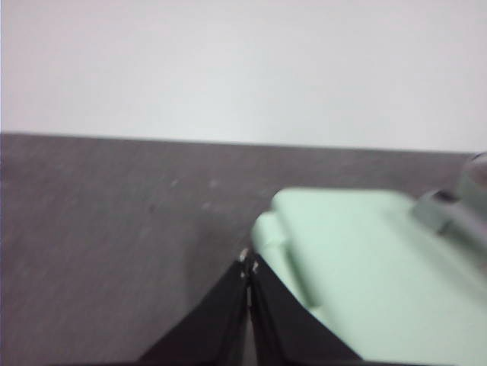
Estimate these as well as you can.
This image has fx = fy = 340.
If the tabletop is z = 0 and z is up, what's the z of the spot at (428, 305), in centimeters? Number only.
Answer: 9.1
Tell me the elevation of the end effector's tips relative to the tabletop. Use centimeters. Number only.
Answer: 18.1
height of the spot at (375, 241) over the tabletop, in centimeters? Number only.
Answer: 8.9
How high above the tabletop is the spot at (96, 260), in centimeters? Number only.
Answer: 0.0
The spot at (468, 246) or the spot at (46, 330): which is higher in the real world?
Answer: spot at (468, 246)
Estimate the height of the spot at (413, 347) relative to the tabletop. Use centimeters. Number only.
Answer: 9.1
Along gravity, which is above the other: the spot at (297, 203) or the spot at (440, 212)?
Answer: spot at (440, 212)
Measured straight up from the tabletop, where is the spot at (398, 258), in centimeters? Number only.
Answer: 9.0
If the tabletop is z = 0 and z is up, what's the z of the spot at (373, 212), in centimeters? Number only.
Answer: 8.8
